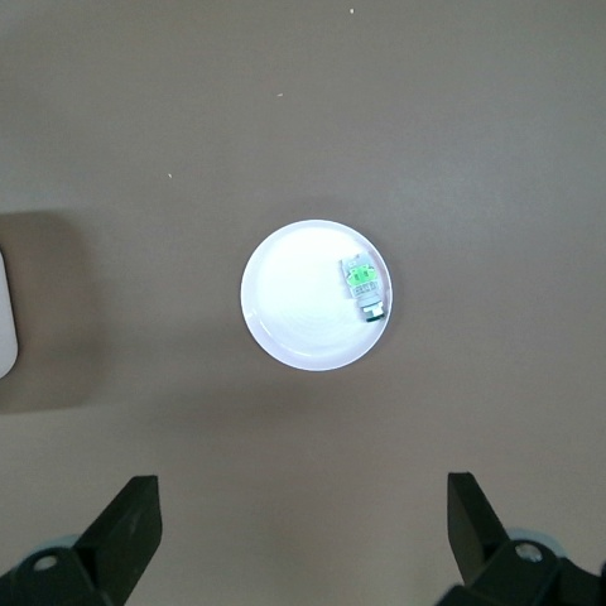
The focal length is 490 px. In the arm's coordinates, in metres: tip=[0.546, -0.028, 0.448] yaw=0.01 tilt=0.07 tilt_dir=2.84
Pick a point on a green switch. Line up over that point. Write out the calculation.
Green switch: pixel (365, 285)
Going straight down, the gripper lands at: (346, 318)
Gap right in the image ≈ 0.023 m
Gap up in the image ≈ 0.042 m
Image right, in the arm's axes = (cos(yaw), sin(yaw)) = (cos(0.01), sin(0.01)) = (1.000, 0.010)
Image up, in the arm's axes = (-sin(yaw), cos(yaw)) = (-0.010, 1.000)
Move = gap right × image right + gap up × image up = 0.023 × (1.000, 0.010) + 0.042 × (-0.010, 1.000) = (0.023, 0.042) m
Goal = tip + move = (0.546, -0.028) + (0.023, 0.042) = (0.569, 0.014) m
Length of the move = √(0.023² + 0.042²) = 0.048 m
Lined up already (within 0.02 m)? 0.048 ≥ 0.02, so no
